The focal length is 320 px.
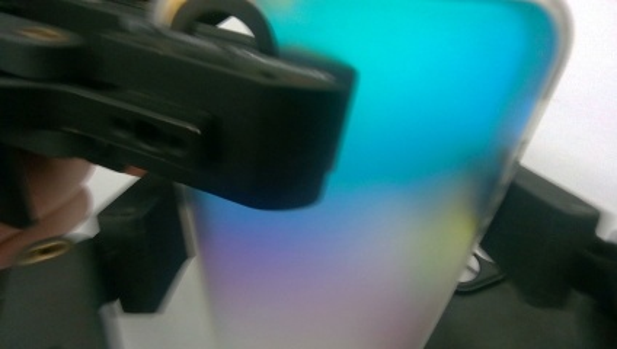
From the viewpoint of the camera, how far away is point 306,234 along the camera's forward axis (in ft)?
0.25

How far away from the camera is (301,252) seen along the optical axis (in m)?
0.08

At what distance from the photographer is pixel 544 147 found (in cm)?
19.5

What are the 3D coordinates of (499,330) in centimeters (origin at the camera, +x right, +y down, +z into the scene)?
(8.3, 6.8, 13.6)

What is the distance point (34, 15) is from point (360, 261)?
10.4cm

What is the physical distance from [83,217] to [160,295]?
0.234 ft

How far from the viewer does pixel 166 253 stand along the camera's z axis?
0.243ft

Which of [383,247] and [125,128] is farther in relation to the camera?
[383,247]

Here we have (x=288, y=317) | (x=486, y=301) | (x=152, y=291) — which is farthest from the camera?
(x=486, y=301)

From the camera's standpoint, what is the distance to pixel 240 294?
0.297ft

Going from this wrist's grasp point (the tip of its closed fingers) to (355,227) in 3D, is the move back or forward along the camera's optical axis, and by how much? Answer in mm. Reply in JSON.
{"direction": "back", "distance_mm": 38}

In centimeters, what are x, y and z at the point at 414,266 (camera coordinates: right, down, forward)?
(2.7, 2.4, 8.1)

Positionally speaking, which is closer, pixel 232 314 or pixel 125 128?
pixel 125 128

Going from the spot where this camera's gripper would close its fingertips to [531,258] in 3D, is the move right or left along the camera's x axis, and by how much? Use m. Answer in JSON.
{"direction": "right", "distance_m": 0.043}

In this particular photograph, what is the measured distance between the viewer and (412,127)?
0.06 meters

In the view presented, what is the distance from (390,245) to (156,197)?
2.21 inches

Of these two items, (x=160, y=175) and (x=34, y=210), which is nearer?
(x=160, y=175)

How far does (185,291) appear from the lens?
7.89 inches

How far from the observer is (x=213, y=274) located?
89mm

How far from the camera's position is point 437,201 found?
70 mm

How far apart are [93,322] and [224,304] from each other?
0.162 feet

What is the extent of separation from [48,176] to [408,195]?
0.360ft

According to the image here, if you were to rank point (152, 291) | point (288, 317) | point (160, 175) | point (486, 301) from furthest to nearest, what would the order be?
point (486, 301) > point (288, 317) > point (152, 291) > point (160, 175)

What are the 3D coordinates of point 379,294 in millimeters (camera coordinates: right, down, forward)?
(19, 33, 86)

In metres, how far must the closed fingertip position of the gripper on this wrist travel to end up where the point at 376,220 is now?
0.04

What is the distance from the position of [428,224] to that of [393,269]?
16 mm

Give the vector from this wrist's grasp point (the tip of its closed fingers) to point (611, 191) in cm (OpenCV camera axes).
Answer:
(15.4, 0.3, 5.6)
